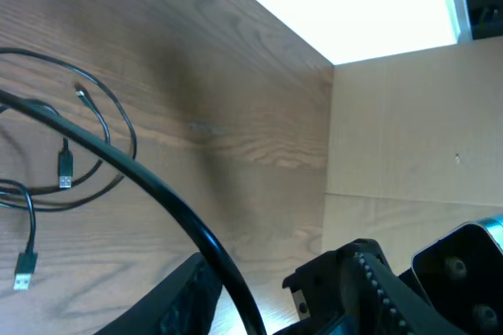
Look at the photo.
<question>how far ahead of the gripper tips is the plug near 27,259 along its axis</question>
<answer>around 204 millimetres</answer>
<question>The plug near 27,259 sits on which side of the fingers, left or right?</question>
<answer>left</answer>
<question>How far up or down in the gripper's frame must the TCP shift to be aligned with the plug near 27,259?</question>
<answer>193 millimetres down</answer>
